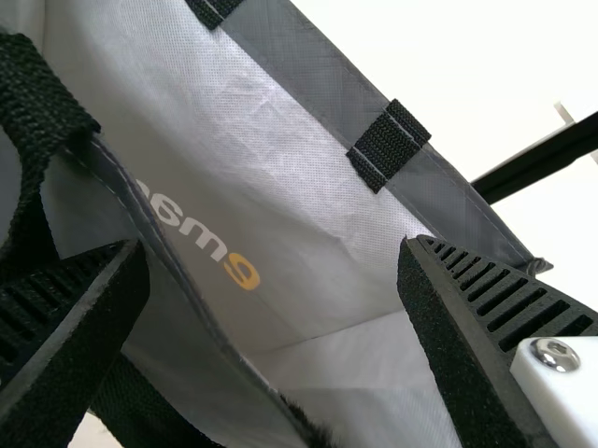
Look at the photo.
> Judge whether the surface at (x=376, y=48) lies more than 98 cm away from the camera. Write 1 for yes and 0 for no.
0
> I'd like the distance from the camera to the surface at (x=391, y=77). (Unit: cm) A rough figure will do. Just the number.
55
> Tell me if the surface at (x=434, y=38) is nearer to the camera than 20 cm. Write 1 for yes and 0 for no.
0
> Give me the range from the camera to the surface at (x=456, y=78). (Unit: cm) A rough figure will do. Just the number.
48
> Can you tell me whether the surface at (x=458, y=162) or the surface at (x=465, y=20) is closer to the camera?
surface at (x=465, y=20)
